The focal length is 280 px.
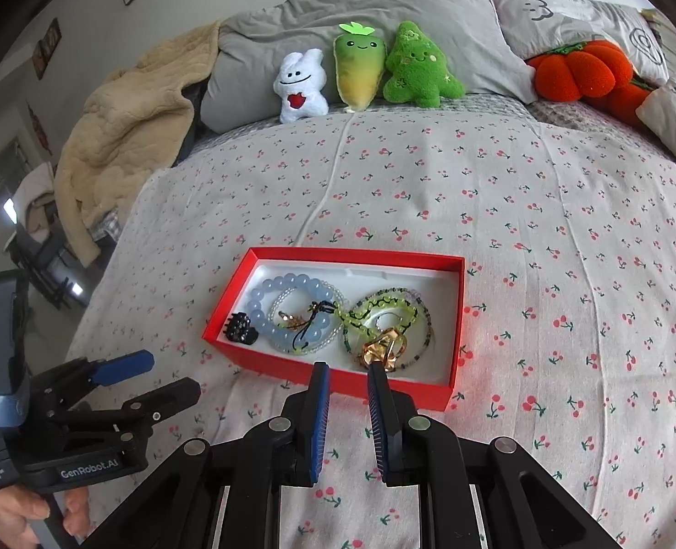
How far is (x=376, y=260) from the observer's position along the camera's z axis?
0.203 meters

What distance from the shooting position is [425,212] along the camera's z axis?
0.917ft

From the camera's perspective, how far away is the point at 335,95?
1.728 ft

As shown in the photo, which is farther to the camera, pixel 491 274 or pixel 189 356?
pixel 189 356

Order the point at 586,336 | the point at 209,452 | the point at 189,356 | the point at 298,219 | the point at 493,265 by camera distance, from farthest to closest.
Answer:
the point at 298,219 → the point at 189,356 → the point at 493,265 → the point at 586,336 → the point at 209,452

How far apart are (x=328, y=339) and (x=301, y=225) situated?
0.169 meters

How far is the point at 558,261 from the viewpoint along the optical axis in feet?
0.671

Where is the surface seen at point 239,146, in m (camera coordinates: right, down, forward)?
(-0.179, -0.234, 0.454)

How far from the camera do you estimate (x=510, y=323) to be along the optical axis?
0.614 ft

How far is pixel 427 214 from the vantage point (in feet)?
0.910

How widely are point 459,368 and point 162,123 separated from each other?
0.939 m

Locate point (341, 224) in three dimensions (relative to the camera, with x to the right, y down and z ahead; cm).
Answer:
(0.4, -5.3, 29.3)

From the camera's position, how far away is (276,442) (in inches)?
2.61

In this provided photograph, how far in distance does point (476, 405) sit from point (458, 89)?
561mm

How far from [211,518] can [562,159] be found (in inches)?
17.79

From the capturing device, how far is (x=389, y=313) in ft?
0.618

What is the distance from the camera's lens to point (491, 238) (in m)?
0.240

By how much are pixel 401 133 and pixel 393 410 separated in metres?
0.369

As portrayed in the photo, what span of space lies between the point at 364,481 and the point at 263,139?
493 millimetres

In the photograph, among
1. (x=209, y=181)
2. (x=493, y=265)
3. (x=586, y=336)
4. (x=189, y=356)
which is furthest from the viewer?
(x=209, y=181)

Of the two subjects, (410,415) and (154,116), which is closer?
(410,415)

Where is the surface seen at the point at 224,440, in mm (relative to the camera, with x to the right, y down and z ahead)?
(-92, 130, 184)

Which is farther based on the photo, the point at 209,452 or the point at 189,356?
the point at 189,356
